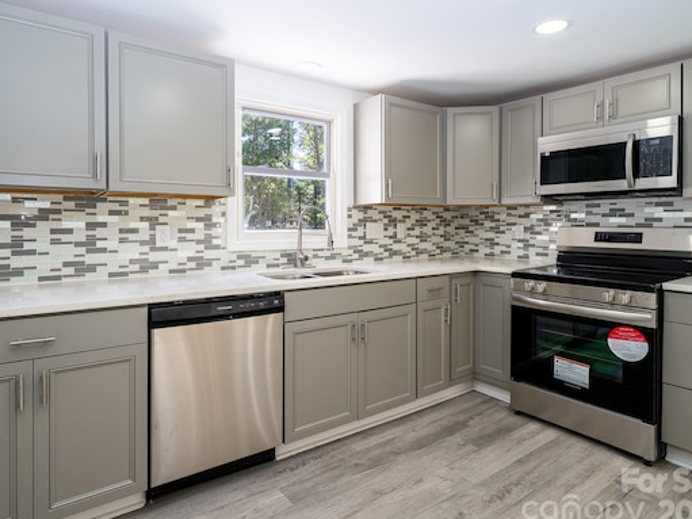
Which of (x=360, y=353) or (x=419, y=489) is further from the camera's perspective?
(x=360, y=353)

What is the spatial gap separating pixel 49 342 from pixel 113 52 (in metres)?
1.31

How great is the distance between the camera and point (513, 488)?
2.10m

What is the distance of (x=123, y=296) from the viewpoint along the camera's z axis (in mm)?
1799

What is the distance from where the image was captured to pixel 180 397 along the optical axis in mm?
1927

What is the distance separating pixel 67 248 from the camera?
2.19m

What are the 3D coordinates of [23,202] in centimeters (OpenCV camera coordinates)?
(-155, -27, 208)

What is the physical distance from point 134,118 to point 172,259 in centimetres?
81

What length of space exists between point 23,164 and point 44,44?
0.52 metres

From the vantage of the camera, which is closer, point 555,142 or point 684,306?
point 684,306

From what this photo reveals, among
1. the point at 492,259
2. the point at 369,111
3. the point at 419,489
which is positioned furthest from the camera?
the point at 492,259

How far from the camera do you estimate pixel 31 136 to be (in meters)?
1.82

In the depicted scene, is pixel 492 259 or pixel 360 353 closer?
pixel 360 353

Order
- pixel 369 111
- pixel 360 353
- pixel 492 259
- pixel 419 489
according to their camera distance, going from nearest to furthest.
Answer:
pixel 419 489 < pixel 360 353 < pixel 369 111 < pixel 492 259

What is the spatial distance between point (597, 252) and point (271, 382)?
2347 mm

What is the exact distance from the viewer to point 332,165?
10.8 feet

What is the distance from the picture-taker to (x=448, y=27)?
2.31 m

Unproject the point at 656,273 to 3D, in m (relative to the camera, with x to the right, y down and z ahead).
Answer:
(1.87, 0.08, 2.77)

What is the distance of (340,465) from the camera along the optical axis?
2.28 m

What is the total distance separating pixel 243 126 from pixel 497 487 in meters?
2.49

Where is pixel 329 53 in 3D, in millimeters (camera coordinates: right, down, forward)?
(-99, -1210, 2629)

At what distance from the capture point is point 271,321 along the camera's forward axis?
2.20 meters

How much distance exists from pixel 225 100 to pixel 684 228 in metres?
2.78
